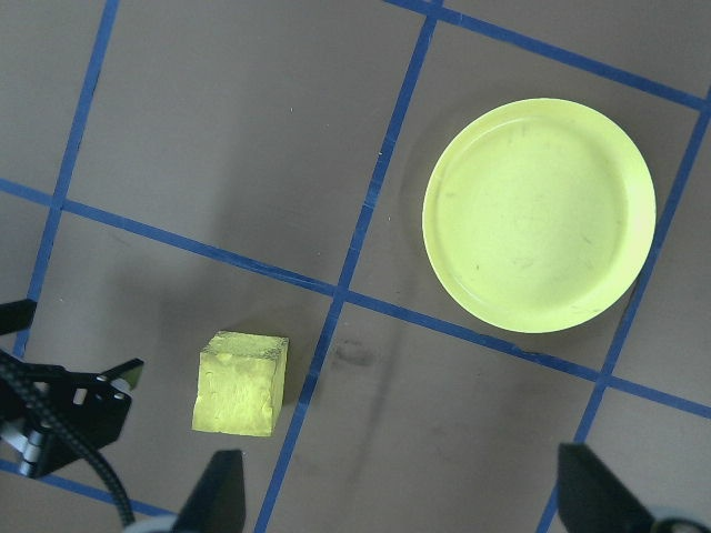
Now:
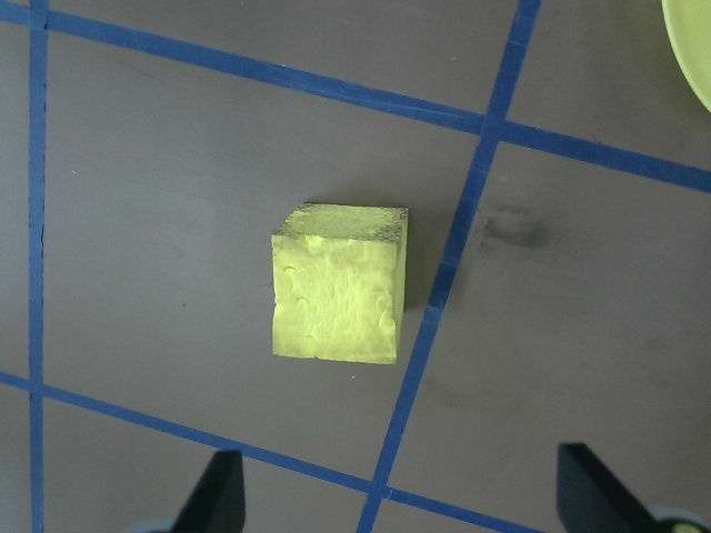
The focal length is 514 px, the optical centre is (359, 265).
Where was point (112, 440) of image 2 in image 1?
[47, 506]
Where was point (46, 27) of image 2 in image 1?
[61, 208]
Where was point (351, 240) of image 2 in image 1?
[248, 357]
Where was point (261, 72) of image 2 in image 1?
[202, 250]
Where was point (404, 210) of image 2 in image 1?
[285, 339]
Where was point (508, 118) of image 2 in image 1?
[349, 289]
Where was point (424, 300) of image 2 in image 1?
[296, 398]
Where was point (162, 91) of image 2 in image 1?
[135, 255]
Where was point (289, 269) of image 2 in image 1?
[209, 373]
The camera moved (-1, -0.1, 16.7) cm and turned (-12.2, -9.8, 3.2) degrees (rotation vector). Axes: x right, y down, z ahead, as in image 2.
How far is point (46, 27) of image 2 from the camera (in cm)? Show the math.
Same point in image 1: (61, 208)
Lens distortion: small
With the camera's turn undone = (61, 208) rotated by (12.2, 9.8, -3.2) degrees = (154, 116)
Disparity in x = 154 − 46 = 108 px
Pixels from centre = 154 − 359 = -205 px
Depth = (focal length × move right − pixels from centre × move ahead) ÷ disparity = (514 × (-1) − (-205) × 16.7) ÷ 108 = (-514 − (-3423.5)) ÷ 108 = 2909.5 ÷ 108 = 26.9 cm
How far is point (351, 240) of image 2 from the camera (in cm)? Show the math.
Same point in image 1: (248, 357)
Lens distortion: small
With the camera's turn undone = (248, 357) rotated by (12.2, 9.8, -3.2) degrees = (341, 249)
Disparity in x = 341 − 351 = -10 px
Pixels from centre = 341 − 359 = -18 px
Depth = (focal length × move right − pixels from centre × move ahead) ÷ disparity = (514 × (-1) − (-18) × 16.7) ÷ (-10) = (-514 − (-300.6)) ÷ (-10) = -213.4 ÷ (-10) = 21.3 cm
